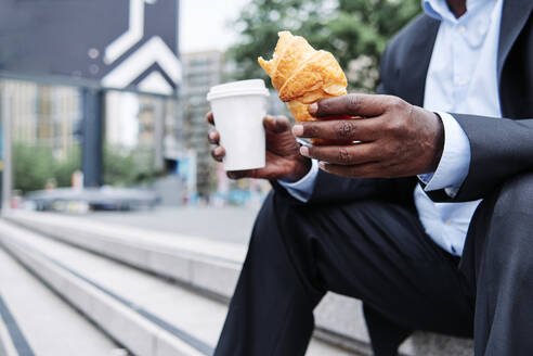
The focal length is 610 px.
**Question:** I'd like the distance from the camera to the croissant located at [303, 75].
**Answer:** 0.663 meters

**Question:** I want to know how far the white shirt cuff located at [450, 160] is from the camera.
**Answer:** 0.647 meters

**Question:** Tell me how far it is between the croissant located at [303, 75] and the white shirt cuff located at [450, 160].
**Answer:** 0.180 meters

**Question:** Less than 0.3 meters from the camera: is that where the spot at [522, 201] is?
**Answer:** nope

